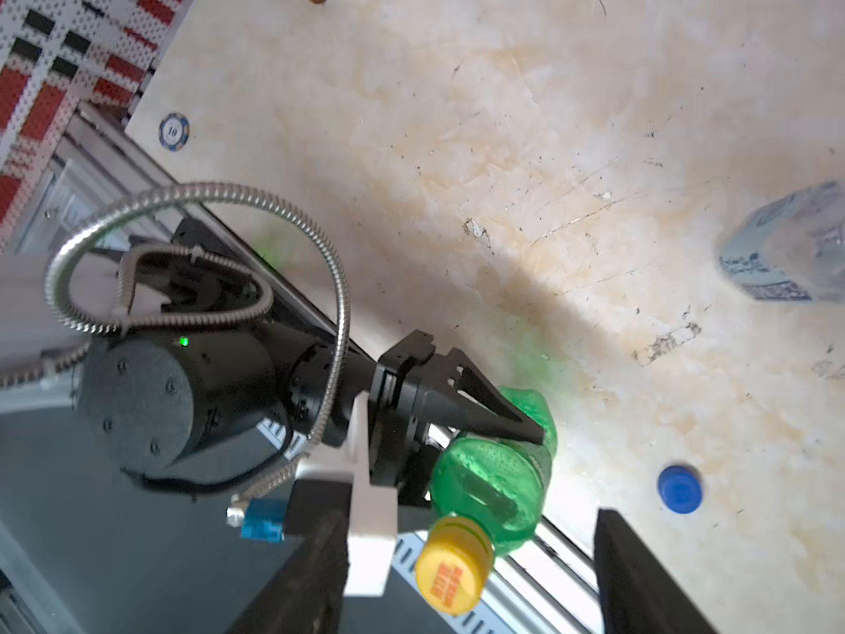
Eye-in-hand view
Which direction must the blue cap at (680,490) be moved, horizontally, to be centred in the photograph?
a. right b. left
b
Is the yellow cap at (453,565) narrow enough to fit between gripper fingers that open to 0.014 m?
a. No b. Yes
a
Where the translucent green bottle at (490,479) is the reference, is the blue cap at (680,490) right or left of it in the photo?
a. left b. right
b
